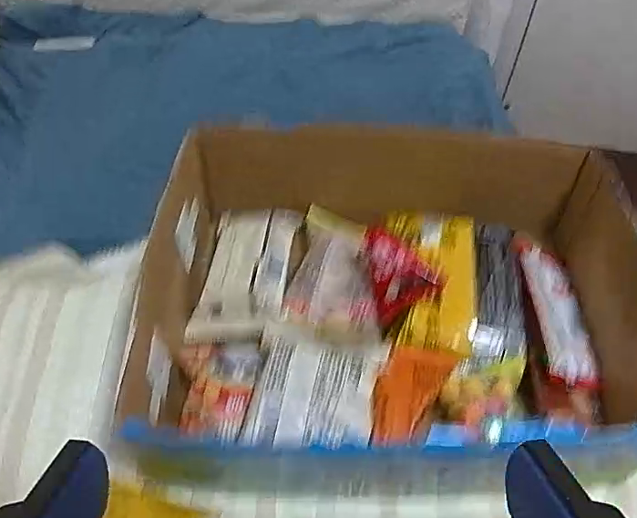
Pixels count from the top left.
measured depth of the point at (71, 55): 125 cm
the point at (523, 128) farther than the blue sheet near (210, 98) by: 81 cm
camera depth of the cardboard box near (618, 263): 38 cm
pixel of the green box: No green box in this image
